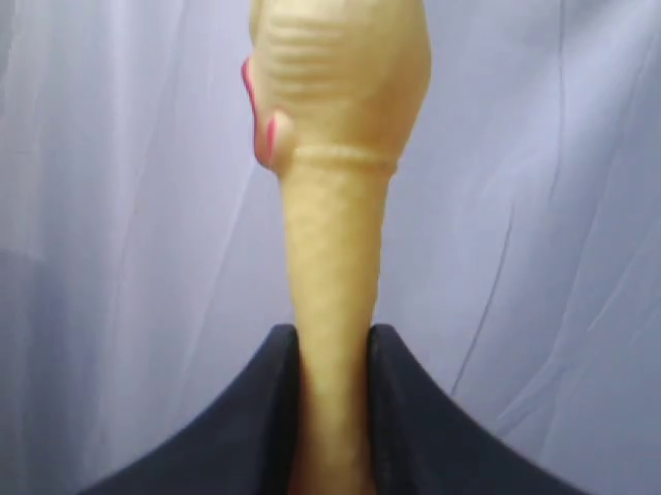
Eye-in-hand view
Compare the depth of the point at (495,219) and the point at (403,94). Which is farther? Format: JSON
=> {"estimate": "point at (495,219)"}
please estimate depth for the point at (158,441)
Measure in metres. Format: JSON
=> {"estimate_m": 0.566}
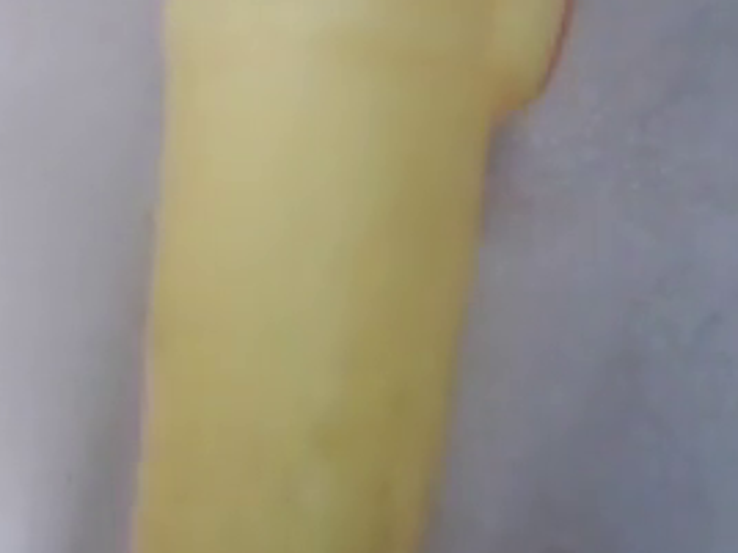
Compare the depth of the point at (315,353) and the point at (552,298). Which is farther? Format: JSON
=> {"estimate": "point at (552,298)"}
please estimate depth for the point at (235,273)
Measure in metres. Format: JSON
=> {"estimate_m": 0.100}
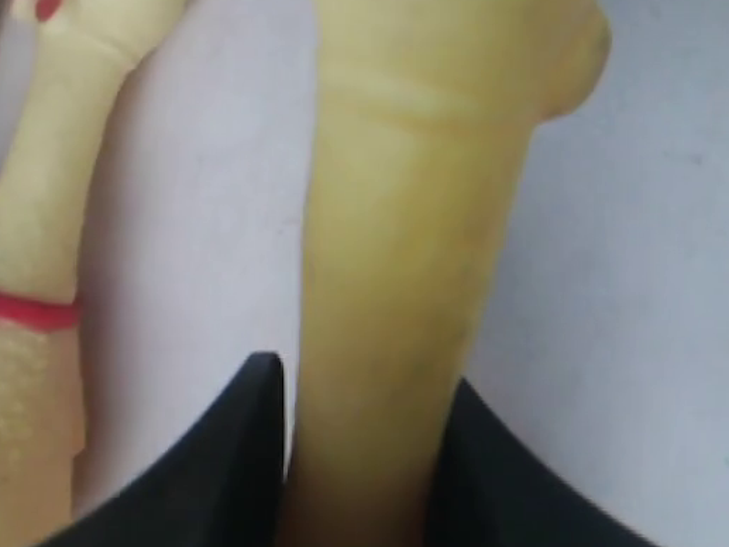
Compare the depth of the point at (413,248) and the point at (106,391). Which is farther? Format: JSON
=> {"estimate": "point at (106,391)"}
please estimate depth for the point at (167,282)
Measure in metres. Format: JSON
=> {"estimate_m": 0.244}
